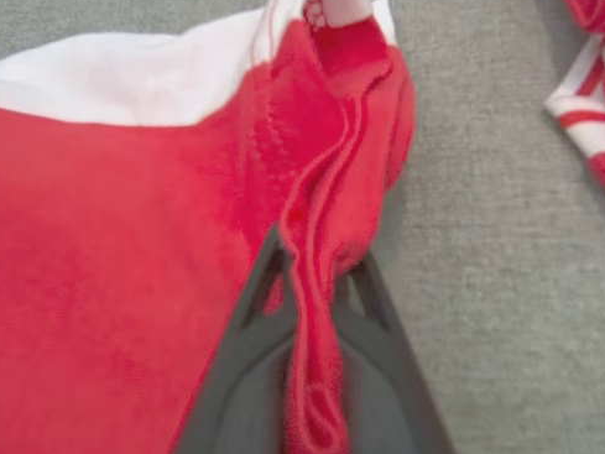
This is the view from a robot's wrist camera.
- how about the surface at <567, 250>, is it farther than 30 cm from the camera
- no
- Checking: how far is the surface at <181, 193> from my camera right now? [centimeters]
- 12.8 cm
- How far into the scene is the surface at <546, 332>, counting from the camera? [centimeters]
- 11.3 cm
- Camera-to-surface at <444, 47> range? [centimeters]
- 15.3 cm
